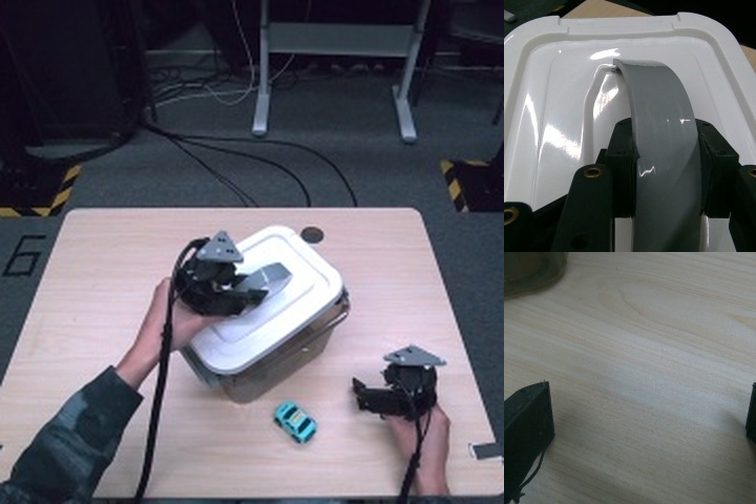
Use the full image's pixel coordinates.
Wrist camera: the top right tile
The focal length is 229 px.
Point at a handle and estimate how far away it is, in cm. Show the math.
Position in the image: (663, 121)
Opposite edges: (638, 157), (699, 151)
Size in pixels = √((699 − 638)² + (157 − 151)²) = 61 px
Real size ≈ 2.4 cm
Depth = focal length × real size / size in pixels = 229 × 2.4 / 61 = 9.0 cm
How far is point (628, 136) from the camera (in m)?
0.091
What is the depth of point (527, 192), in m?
0.161
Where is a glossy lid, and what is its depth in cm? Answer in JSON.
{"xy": [547, 121], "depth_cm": 19.5}
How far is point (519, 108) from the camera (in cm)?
19.8
